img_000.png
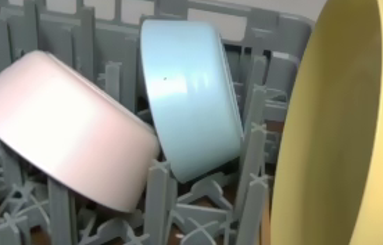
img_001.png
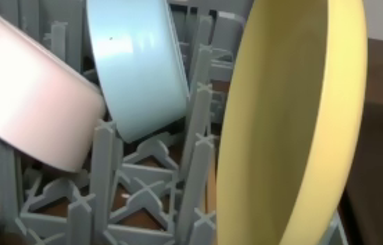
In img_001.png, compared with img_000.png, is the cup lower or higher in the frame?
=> higher
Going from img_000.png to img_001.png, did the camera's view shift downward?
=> yes
